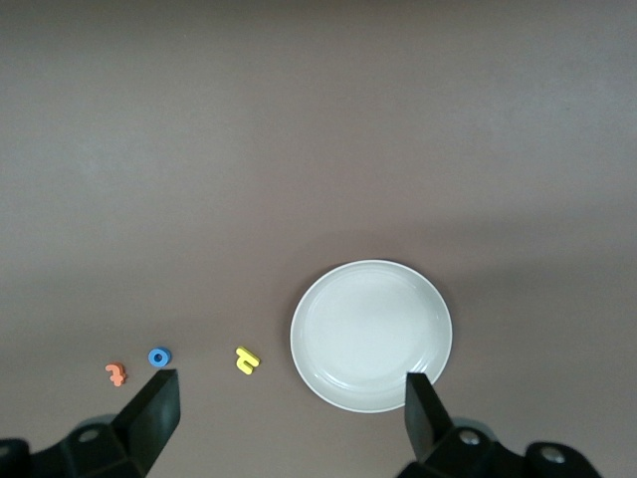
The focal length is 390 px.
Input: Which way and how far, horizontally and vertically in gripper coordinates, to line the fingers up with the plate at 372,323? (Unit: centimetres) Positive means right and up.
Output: [7.9, -8.2]
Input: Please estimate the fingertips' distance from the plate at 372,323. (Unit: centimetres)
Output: 33.6
